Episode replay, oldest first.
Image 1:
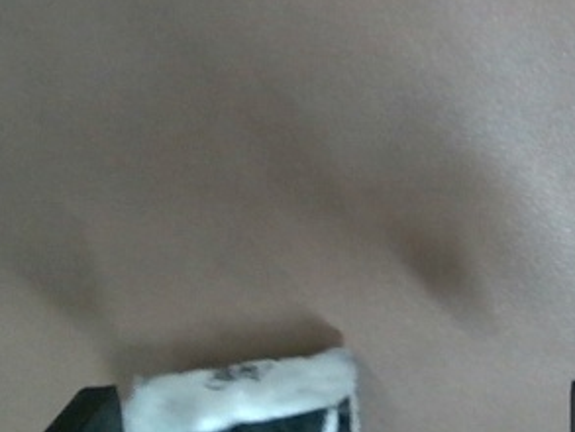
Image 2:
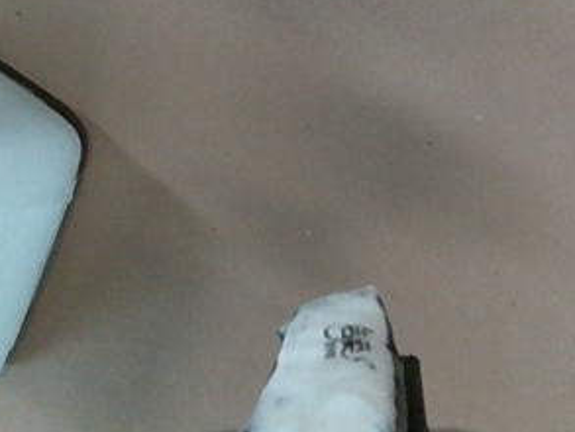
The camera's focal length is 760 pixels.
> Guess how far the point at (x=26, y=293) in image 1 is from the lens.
approx. 0.198 m
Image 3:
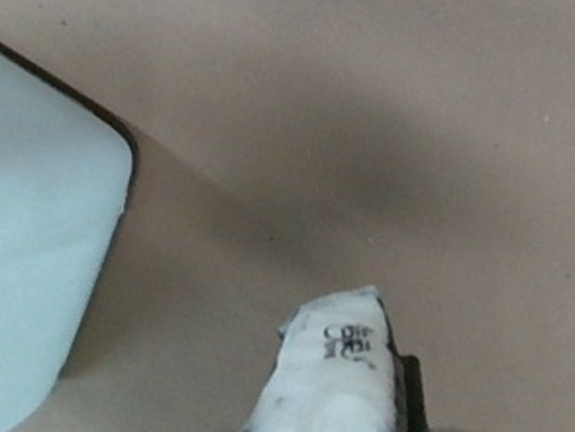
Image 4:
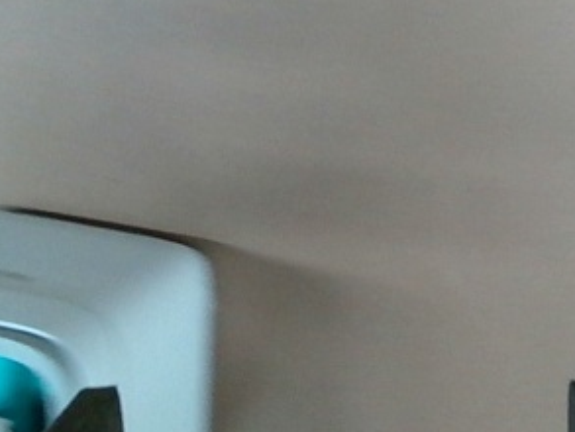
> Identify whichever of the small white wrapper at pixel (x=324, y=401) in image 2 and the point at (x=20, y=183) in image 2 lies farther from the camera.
the point at (x=20, y=183) in image 2
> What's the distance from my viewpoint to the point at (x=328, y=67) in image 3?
approx. 0.265 m
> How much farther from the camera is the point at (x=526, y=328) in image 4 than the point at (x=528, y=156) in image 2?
0.105 m
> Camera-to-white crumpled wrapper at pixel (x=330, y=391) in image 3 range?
approx. 0.120 m
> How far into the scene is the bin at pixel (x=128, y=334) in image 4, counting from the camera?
approx. 0.312 m
